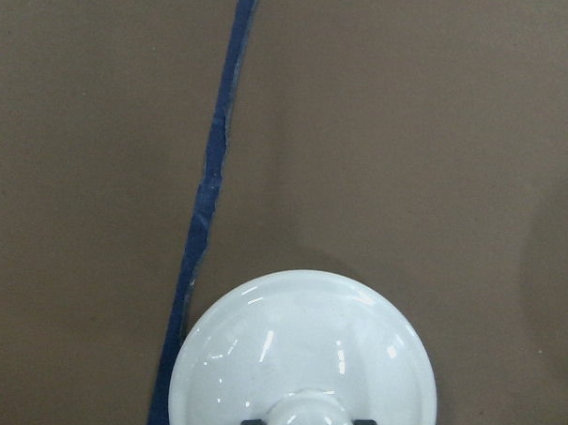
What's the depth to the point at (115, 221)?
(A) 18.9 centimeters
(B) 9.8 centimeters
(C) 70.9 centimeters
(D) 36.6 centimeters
(A)
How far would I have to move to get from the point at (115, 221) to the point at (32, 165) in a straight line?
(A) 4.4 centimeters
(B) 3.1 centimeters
(A)
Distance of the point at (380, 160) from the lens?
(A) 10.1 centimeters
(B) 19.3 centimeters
(B)
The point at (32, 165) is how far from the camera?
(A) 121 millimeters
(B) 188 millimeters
(B)
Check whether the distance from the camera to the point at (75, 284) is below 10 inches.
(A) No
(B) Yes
(B)
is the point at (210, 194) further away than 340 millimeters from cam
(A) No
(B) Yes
(A)
